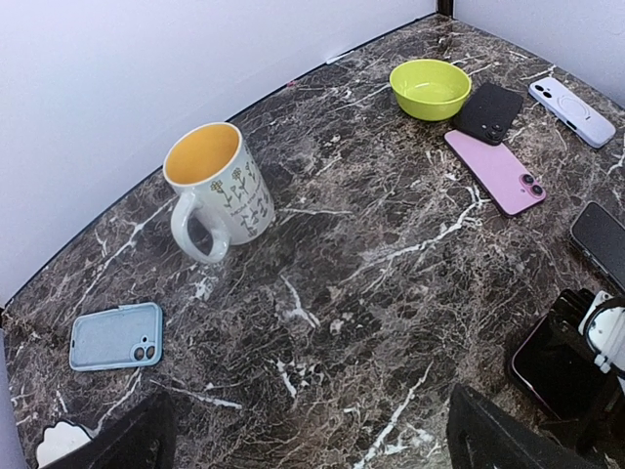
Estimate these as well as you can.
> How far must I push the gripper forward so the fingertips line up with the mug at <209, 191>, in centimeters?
22.7
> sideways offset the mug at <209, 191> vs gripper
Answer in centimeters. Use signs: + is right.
-9.1
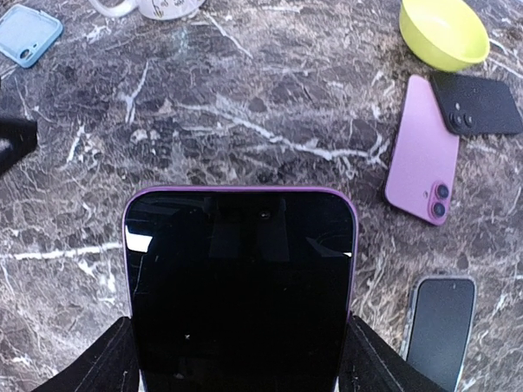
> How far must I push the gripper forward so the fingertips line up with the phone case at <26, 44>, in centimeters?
28.6
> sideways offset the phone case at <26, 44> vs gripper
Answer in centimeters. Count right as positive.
-28.3
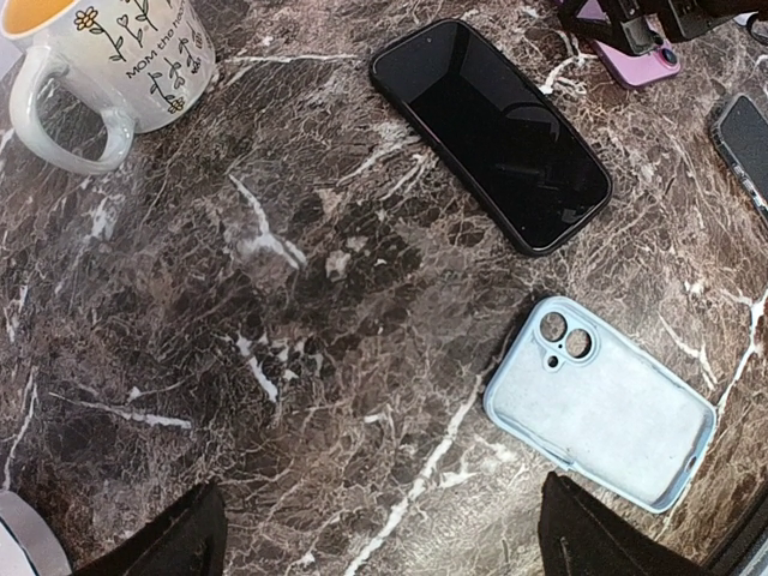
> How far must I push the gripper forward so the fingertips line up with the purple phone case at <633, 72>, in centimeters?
19.4
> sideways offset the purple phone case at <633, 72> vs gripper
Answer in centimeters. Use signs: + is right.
+17.2
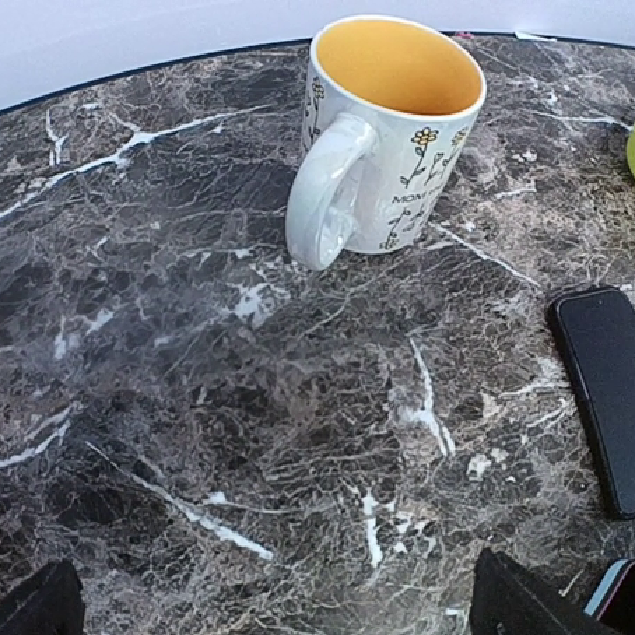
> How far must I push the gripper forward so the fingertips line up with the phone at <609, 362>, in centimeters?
16.4
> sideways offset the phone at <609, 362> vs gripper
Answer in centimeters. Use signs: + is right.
+21.6
